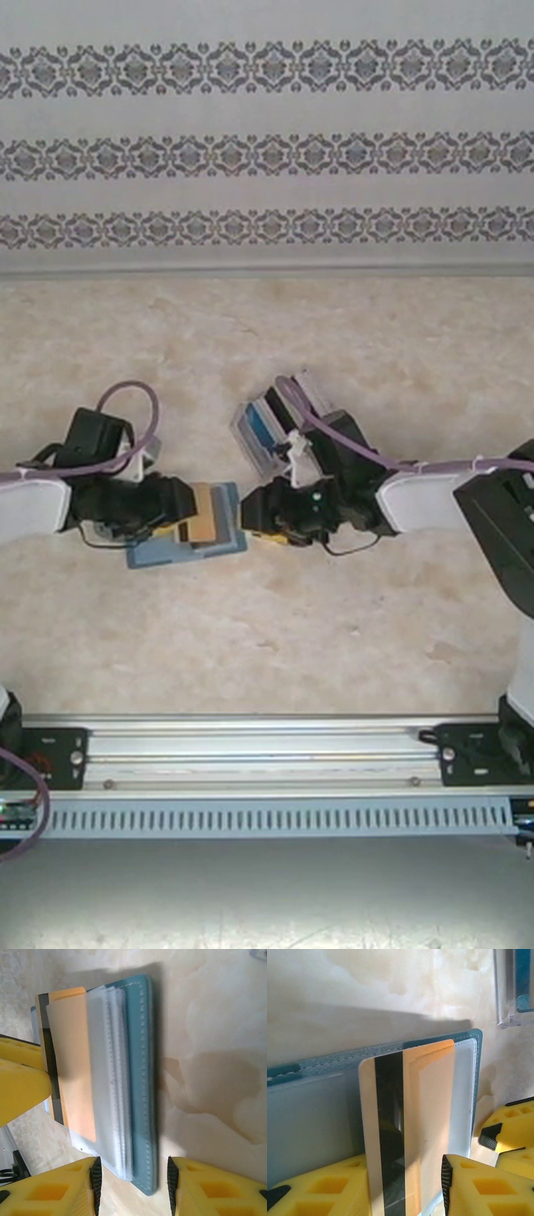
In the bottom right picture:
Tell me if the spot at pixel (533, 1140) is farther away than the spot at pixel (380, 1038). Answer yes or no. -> Yes
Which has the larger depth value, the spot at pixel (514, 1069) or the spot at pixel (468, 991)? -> The spot at pixel (514, 1069)
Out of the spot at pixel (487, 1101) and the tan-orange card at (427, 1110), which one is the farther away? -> The spot at pixel (487, 1101)
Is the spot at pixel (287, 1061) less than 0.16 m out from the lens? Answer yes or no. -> Yes
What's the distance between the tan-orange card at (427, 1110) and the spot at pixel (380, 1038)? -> 0.037 m
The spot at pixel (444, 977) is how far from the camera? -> 0.107 m
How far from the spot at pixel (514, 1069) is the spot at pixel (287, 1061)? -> 0.179 m
